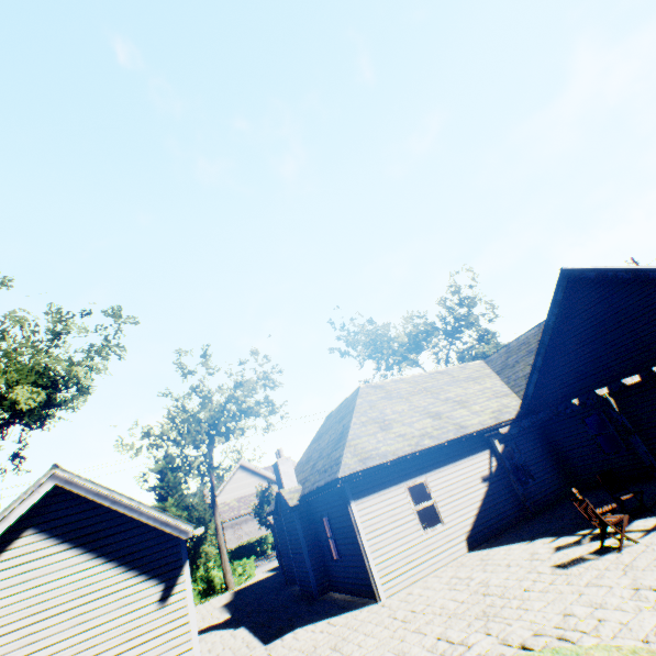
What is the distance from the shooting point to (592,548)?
8.15 meters

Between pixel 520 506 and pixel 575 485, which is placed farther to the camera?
pixel 575 485

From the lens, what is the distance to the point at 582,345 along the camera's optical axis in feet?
45.4

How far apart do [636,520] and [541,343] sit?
738 centimetres

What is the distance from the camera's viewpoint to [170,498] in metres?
39.7

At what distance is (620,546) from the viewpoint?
7504mm

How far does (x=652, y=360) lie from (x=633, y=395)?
1.41 metres

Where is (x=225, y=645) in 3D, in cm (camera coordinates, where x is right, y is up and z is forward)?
(-329, -1027, 1136)

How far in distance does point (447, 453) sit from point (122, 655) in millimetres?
10916

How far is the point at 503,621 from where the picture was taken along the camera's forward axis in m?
6.43

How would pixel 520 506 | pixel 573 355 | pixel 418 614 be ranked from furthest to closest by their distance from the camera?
pixel 573 355
pixel 520 506
pixel 418 614

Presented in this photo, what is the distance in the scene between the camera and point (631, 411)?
1262cm

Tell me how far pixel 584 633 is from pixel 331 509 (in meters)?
8.34

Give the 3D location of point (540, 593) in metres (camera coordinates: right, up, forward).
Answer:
(4.23, -5.32, 6.95)

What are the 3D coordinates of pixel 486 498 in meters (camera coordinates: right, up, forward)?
(5.85, -6.32, 12.91)

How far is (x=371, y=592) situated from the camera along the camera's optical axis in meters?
10.5

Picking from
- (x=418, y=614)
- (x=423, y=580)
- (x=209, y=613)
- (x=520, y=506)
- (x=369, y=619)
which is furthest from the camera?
(x=209, y=613)

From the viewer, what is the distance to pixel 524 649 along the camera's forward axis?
5.37 metres

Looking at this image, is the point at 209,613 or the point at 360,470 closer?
the point at 360,470

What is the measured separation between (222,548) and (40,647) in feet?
62.6

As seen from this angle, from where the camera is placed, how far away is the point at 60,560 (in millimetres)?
8168

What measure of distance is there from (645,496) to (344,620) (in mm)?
9652

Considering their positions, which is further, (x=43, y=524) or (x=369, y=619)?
(x=369, y=619)
